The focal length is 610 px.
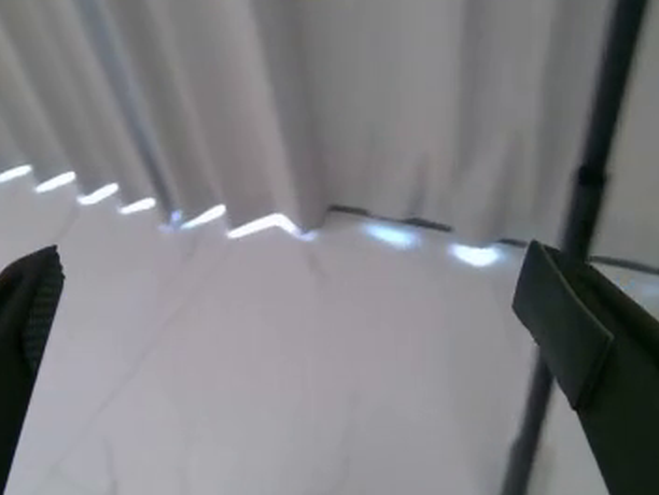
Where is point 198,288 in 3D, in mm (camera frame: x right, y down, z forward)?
(-325, 104, 1490)

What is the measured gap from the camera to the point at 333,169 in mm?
1569

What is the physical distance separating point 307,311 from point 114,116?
676 millimetres

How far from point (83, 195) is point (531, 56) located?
4.152 ft

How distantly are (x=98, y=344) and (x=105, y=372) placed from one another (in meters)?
0.092

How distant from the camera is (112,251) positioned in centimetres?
162.3

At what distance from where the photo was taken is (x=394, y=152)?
1467mm

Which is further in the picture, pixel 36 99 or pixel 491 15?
pixel 36 99

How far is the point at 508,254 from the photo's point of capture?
147.0 cm

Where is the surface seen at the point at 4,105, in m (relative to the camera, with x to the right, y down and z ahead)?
(-0.939, -0.415, 1.675)

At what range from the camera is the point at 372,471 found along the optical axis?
1126 mm

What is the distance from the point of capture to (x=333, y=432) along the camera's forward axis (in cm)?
118.9

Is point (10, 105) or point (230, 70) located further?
point (10, 105)

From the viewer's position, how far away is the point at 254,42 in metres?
1.257

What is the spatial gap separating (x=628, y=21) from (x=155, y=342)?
1190 mm

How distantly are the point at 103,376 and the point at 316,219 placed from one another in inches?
26.26

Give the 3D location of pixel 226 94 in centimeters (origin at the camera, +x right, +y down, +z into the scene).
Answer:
(-23.4, -34.5, 138.3)

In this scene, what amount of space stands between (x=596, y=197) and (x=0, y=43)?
1.477 metres

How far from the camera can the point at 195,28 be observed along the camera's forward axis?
1.266m

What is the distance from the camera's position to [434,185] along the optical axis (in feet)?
4.876

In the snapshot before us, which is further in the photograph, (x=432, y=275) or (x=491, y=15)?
(x=432, y=275)
